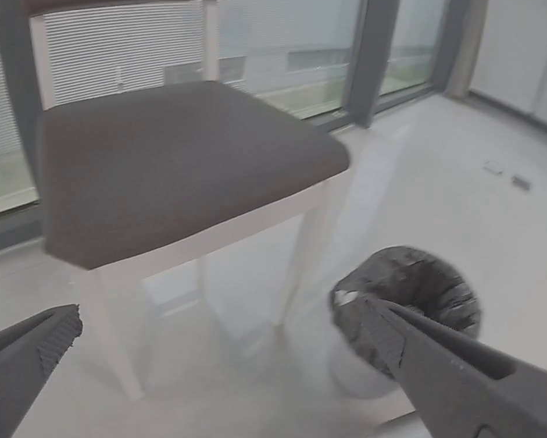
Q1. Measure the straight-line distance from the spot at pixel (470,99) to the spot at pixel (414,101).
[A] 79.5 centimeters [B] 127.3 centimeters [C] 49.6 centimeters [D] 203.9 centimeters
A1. A

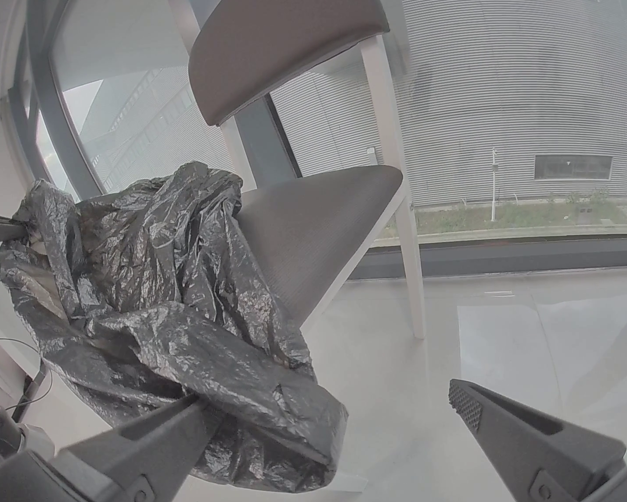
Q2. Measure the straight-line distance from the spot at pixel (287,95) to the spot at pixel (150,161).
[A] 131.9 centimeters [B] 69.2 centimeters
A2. B

